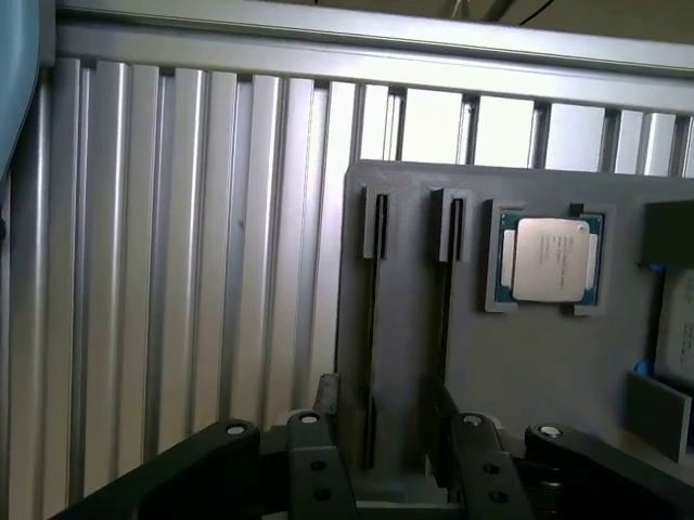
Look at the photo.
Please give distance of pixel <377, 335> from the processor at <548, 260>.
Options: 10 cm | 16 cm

10 cm

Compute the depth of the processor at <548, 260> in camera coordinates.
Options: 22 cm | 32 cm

22 cm

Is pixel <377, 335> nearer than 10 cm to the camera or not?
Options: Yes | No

No

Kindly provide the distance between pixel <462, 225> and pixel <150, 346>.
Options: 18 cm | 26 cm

18 cm

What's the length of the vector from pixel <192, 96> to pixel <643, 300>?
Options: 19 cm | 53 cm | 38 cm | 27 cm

27 cm

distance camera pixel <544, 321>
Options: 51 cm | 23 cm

23 cm

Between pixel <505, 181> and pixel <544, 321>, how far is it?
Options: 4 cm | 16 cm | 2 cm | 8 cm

8 cm

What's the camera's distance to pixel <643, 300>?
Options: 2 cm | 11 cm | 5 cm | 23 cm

23 cm

